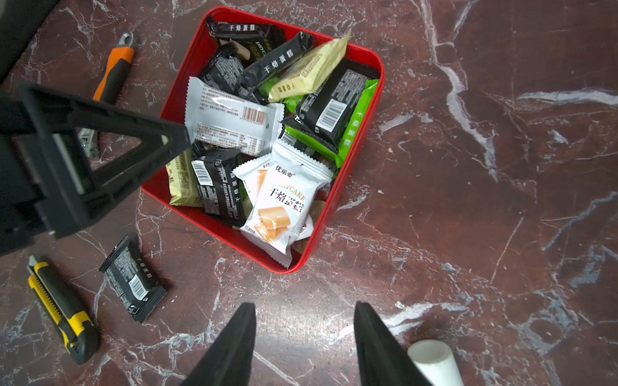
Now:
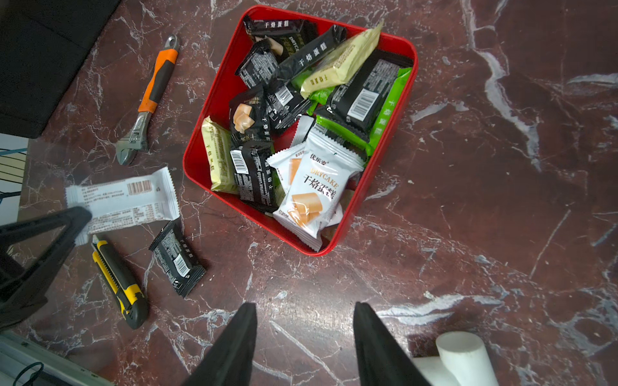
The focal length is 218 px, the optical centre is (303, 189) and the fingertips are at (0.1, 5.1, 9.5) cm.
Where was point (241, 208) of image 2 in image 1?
[204, 224]
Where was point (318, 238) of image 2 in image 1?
[288, 254]
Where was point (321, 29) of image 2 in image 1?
[288, 35]
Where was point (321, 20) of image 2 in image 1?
[289, 26]
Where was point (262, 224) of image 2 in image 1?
[227, 240]
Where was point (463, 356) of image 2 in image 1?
[434, 366]
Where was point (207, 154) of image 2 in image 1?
[165, 164]
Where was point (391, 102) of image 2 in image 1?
[359, 113]
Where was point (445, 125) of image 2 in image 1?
[412, 136]
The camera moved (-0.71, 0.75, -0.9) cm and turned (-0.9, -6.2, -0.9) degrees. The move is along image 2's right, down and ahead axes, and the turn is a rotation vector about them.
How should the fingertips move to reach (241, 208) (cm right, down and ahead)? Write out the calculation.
Same point in image 1: (204, 224)
Lens distortion: small
Without the rotation = (204, 224) rotated by (0.9, 6.2, 0.9) degrees = (231, 218)
Disparity in x = 231 − 241 = -10 px
Pixels from centre = 231 − 303 = -72 px
Depth = (focal length × move right − pixels from centre × move ahead) ÷ disparity = (218 × (-0.71) − (-72) × (-0.9)) ÷ (-10) = (-154.78 − 64.8) ÷ (-10) = -219.58 ÷ (-10) = 22.0 cm
Right of the camera = (x − centre x) × depth ÷ focal length = (241 − 303) × 22.0 ÷ 218 = -6.3 cm
Down from the camera = (y − centre y) × depth ÷ focal length = (208 − 189) × 22.0 ÷ 218 = 1.9 cm
Offset = (right, down, depth) − fingertips = (-6.3, 1.9, 22.0) − (0.1, 5.1, 9.5) = (-6.4, -3.2, 12.5) cm
Would closing now pinch that exact spot? no
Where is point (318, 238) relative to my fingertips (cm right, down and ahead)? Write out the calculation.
Same point in image 1: (288, 254)
Lens distortion: small, but non-square pixels can throw off triangulation
Estimated depth ≈ 19.8 cm
Right of the camera ≈ 1.4 cm
Down from the camera ≈ 4.2 cm
Offset = (right, down, depth) − fingertips = (1.4, 4.2, 19.8) − (0.1, 5.1, 9.5) = (1.3, -0.9, 10.3) cm
Would closing now pinch that exact spot? no
